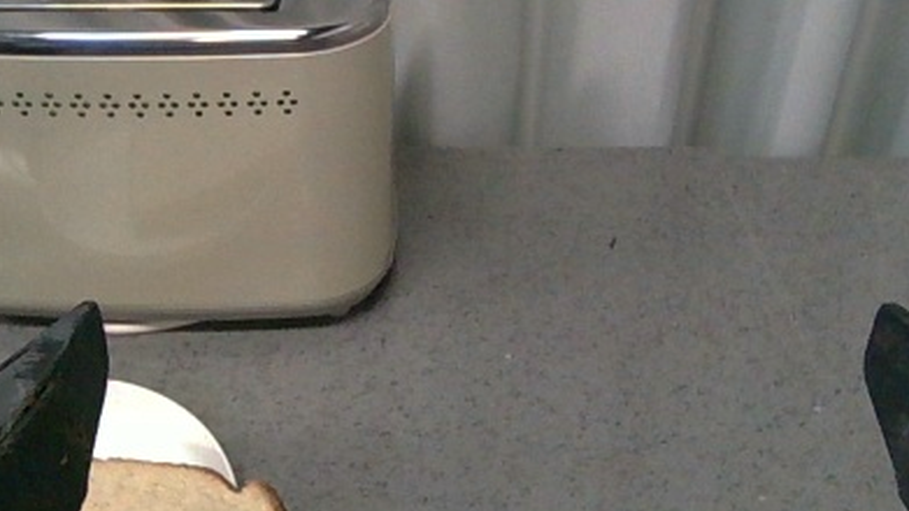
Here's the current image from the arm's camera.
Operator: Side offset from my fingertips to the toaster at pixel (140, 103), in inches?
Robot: left by 4.8
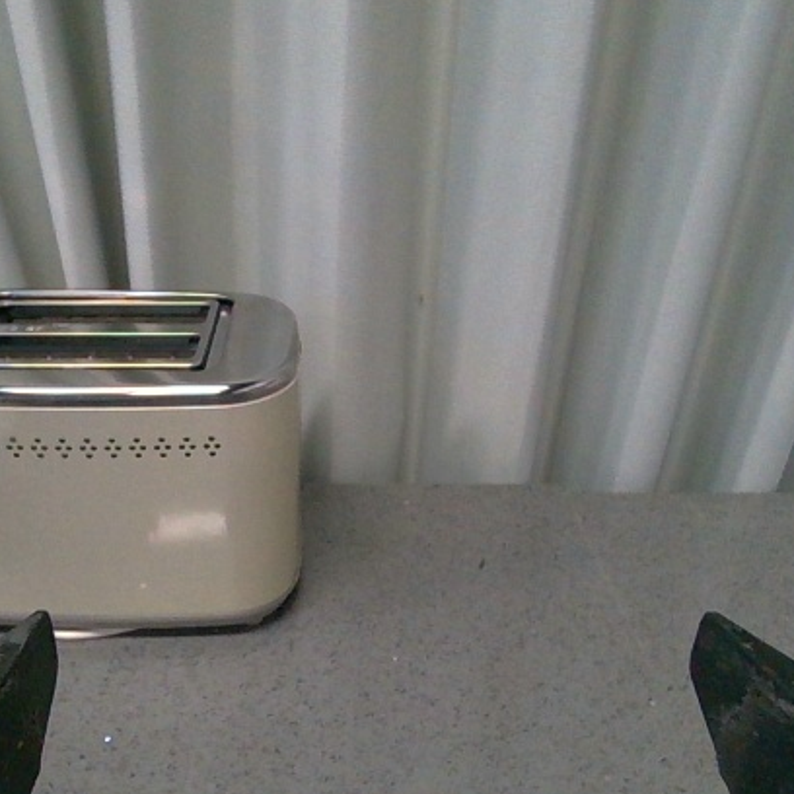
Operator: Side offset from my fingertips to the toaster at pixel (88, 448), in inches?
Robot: left by 4.7
